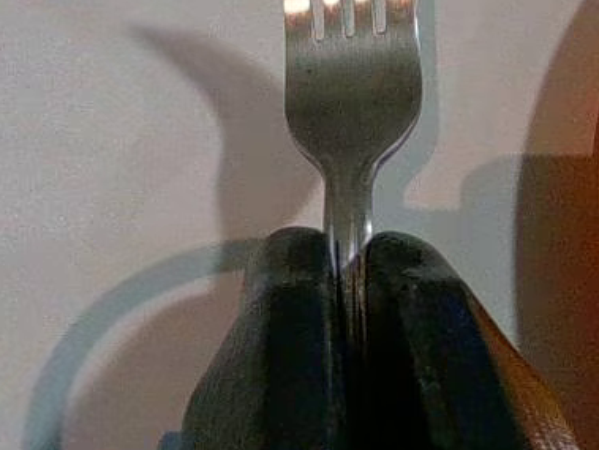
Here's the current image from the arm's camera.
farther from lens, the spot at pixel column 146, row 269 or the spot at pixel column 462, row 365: the spot at pixel column 146, row 269
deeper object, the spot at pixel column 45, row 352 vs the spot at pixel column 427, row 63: the spot at pixel column 427, row 63
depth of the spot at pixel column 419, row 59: 119 millimetres
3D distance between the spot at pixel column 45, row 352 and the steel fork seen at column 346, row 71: 72 millimetres
